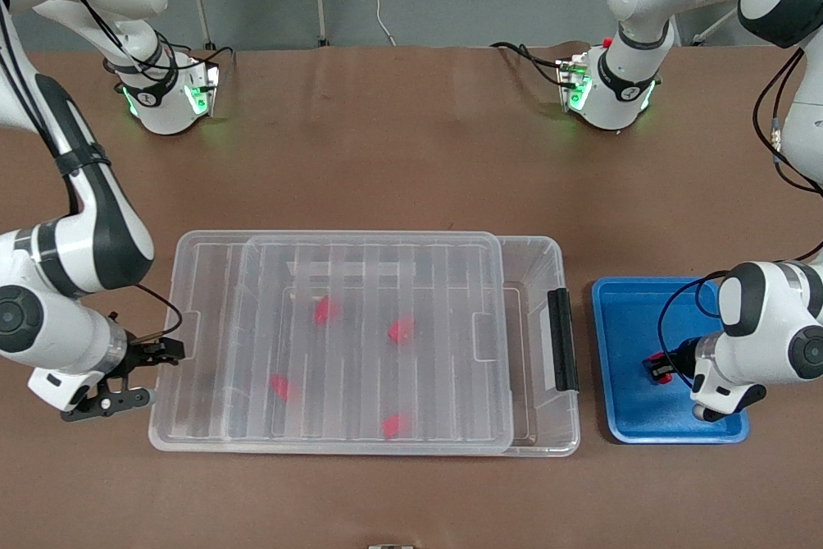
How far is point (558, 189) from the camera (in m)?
1.234
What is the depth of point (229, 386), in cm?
90.2
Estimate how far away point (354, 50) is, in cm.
137.5
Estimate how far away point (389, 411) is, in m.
0.878
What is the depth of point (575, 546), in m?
0.969
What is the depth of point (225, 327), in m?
0.932
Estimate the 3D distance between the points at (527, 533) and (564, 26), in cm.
232.2
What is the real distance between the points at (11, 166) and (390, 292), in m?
0.997
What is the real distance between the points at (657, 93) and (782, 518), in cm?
95.4
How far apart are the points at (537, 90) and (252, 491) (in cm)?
112.1
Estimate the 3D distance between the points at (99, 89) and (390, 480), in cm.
117.3
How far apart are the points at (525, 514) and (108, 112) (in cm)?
130.1
